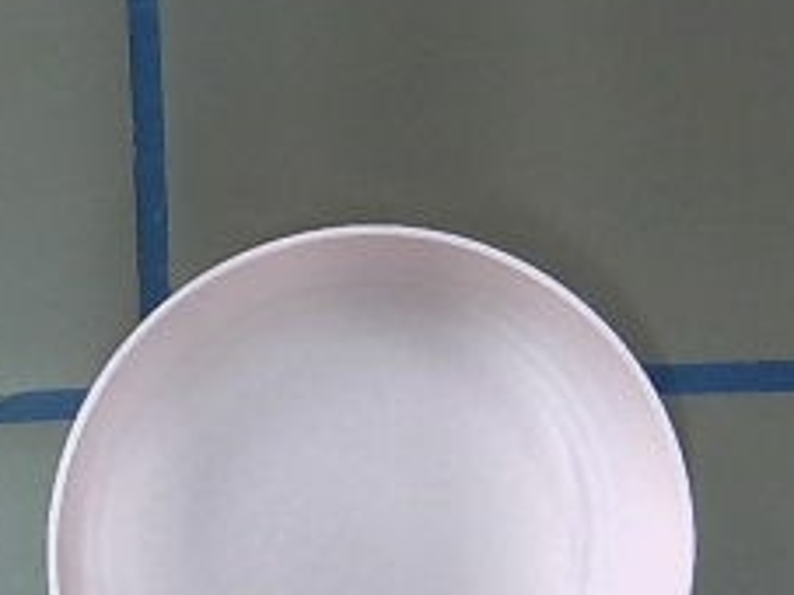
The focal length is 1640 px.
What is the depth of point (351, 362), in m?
0.513
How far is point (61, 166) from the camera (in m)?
0.507
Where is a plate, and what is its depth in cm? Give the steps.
Position in the image: (369, 523)
Edge pixels: (50, 547), (694, 547)
Size in the image = 694 - 50 = 644 px
Real size ≈ 19.9 cm
Depth = focal length · real size / size in the image = 1640 · 19.9 / 644 = 50.7 cm
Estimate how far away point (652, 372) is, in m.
0.523
